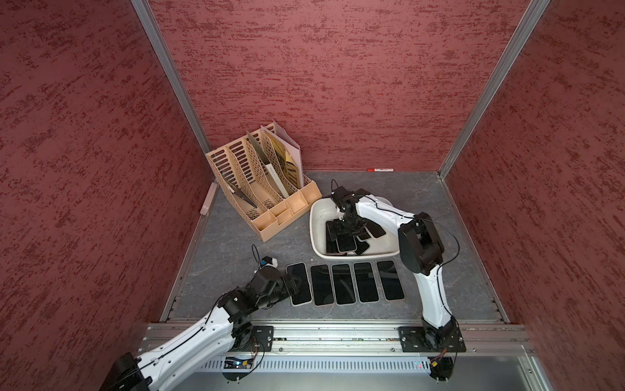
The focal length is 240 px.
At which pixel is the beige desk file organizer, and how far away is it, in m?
(256, 168), 1.074 m
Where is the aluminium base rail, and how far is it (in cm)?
(293, 348), 74.8 cm
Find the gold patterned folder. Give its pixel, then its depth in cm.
(290, 160), 92.4 cm
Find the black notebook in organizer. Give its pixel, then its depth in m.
(238, 191), 1.125 m
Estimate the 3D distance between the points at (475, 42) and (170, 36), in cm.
103.0
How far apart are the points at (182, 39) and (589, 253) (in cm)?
133.9
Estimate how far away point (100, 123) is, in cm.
60.0
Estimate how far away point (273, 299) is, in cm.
71.1
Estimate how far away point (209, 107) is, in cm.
98.8
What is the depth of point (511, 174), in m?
0.831
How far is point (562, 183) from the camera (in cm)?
65.8
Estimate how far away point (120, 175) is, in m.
0.661
